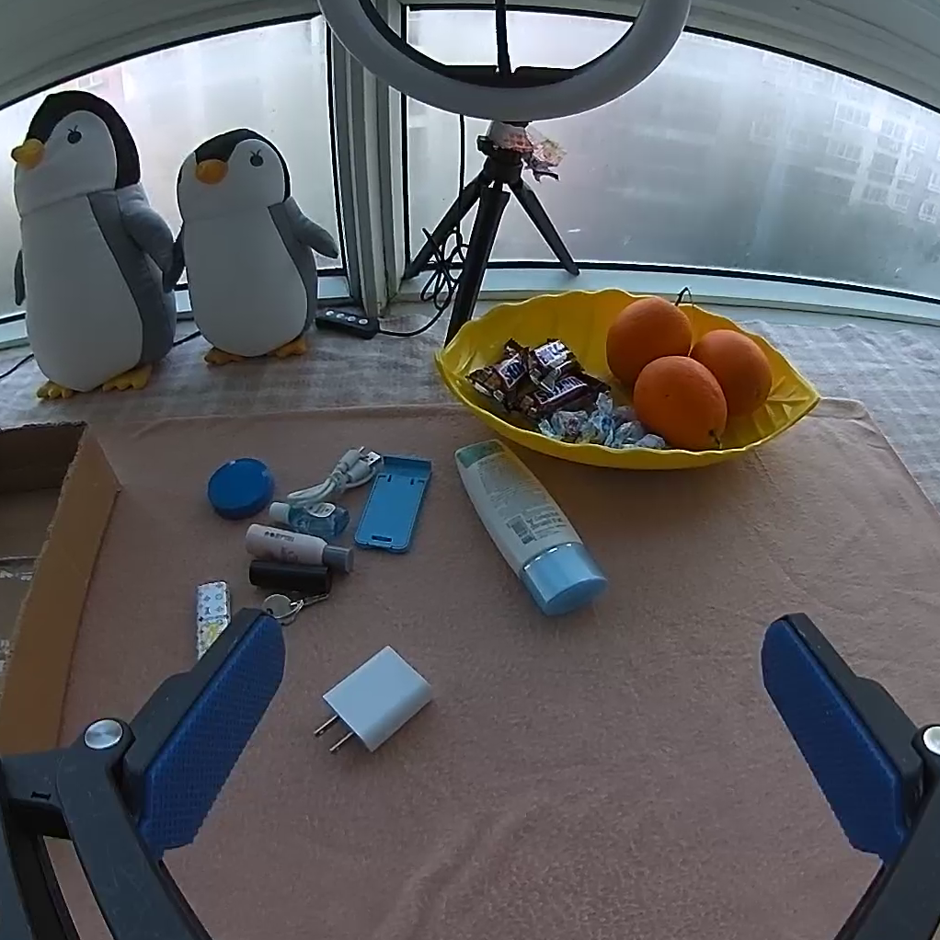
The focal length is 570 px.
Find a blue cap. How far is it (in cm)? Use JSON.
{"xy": [564, 579], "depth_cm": 31.1}
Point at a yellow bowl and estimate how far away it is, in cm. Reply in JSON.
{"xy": [775, 418], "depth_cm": 42.0}
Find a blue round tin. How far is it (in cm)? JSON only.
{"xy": [240, 487], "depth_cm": 36.5}
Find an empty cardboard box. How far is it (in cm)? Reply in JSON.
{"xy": [86, 549], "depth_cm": 30.3}
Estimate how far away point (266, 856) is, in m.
0.21
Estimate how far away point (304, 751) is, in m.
0.25
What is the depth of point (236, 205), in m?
0.40
